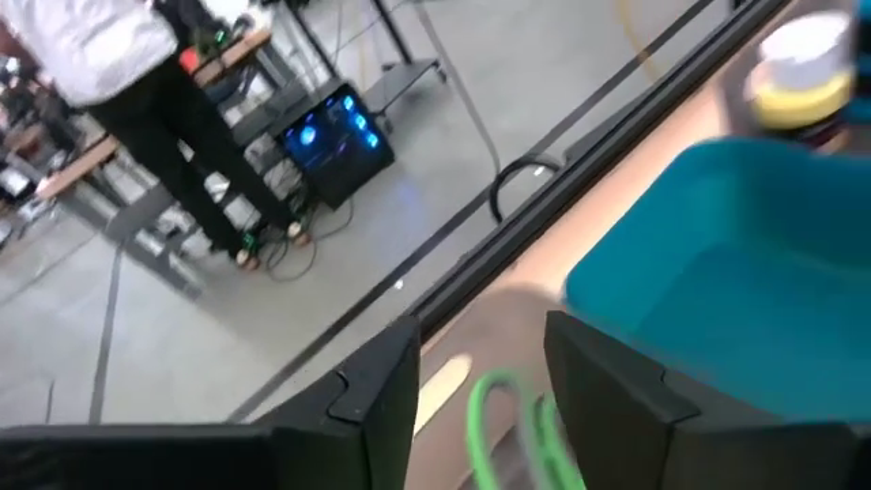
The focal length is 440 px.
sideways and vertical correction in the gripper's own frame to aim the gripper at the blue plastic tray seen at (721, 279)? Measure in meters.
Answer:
0.145 m right, then 0.043 m down.
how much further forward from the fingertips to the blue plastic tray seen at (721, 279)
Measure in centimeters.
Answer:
12.6 cm.
